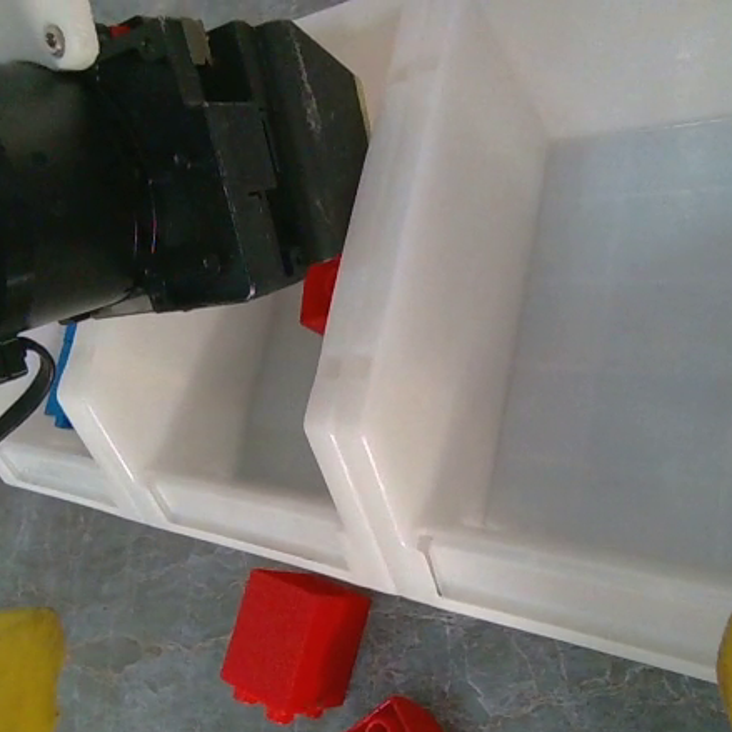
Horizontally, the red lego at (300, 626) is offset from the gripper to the left.
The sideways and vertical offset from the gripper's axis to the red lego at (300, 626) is 2.9 cm left and 8.6 cm down.
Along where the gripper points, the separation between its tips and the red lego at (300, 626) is 8.7 cm.
